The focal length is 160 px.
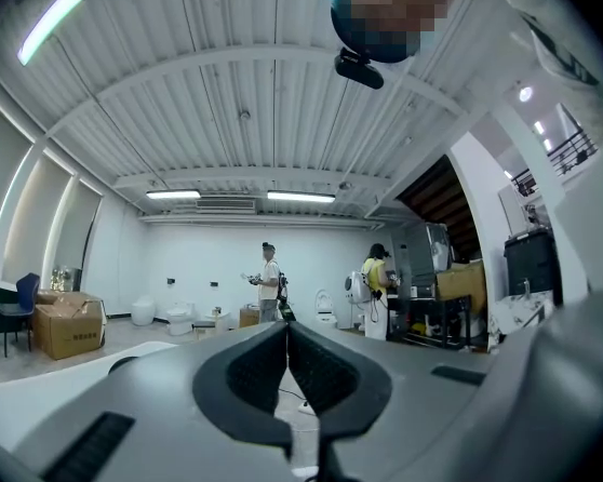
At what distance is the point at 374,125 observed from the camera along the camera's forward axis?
1.566 meters

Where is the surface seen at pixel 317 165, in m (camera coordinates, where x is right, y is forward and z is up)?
(0.274, 2.570, 1.250)

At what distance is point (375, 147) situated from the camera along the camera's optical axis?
2146 millimetres

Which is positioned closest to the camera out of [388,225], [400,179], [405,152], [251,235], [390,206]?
[405,152]

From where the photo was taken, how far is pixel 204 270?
11.473ft

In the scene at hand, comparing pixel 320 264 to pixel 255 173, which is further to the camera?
pixel 320 264

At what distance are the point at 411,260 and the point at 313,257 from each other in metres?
2.107

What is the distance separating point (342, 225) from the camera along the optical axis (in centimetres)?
399.1

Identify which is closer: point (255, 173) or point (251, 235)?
point (255, 173)

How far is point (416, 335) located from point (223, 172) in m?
3.754

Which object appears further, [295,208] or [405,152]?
[295,208]

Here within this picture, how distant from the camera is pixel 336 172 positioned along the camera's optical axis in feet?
8.827

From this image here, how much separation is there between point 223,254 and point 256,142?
2705mm

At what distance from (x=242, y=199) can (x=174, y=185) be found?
58.71 inches

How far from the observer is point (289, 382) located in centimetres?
148.4

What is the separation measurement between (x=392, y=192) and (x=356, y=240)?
5.516 ft

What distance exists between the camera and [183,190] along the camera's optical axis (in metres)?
2.419

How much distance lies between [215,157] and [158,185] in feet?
4.807

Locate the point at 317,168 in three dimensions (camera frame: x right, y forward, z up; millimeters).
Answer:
(278, 2622, 1235)

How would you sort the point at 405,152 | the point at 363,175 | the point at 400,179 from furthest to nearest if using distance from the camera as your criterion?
the point at 363,175, the point at 400,179, the point at 405,152

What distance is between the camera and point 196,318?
3148 mm

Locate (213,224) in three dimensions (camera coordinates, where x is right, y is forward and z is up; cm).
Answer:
(-223.0, 376.9, 42.9)

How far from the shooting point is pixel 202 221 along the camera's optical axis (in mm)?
3668
